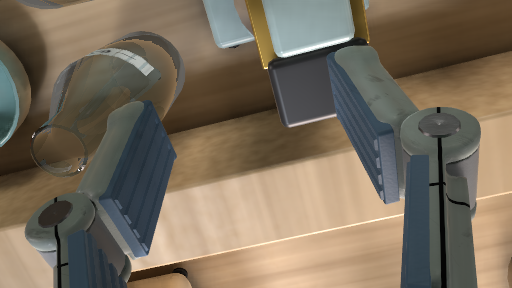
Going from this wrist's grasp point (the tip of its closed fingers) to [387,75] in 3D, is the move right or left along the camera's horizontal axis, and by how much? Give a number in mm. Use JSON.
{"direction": "right", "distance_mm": 35}

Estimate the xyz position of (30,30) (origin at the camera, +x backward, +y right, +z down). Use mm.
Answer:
(-438, -225, -113)

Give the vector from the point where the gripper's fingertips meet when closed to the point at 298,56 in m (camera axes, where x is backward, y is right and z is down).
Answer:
(-0.025, 0.017, -0.025)

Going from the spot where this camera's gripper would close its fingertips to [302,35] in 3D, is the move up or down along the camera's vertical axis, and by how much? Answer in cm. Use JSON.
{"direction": "up", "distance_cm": 3.1}

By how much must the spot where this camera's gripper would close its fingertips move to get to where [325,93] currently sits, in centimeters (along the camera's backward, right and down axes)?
(-2.8, 2.7, -1.3)

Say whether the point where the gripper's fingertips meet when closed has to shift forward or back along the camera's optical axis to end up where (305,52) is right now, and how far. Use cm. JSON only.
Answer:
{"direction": "forward", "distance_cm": 2.6}

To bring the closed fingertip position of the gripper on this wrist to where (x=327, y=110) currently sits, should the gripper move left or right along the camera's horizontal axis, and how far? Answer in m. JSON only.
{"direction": "right", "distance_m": 0.028}

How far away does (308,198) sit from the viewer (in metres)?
0.345

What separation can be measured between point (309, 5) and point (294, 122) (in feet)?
0.134

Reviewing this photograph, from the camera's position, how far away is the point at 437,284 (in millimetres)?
63

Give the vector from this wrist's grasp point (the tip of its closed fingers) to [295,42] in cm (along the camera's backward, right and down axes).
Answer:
(-2.1, 1.6, -2.9)

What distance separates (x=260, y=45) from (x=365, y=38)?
3.7 centimetres

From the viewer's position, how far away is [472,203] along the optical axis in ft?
0.305

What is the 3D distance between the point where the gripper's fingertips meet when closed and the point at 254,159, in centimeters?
22.8

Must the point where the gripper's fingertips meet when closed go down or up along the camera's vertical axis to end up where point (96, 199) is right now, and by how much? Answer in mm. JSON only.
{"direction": "down", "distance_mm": 18}

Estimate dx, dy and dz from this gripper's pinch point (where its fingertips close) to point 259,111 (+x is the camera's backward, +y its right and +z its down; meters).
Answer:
(-0.339, 0.006, -0.029)

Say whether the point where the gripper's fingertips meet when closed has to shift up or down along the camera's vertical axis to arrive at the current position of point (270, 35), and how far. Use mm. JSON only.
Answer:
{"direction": "up", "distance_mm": 32}

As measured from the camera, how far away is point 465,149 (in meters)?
0.082

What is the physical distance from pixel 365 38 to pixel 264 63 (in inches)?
1.46

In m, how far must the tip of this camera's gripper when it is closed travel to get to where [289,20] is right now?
0.042
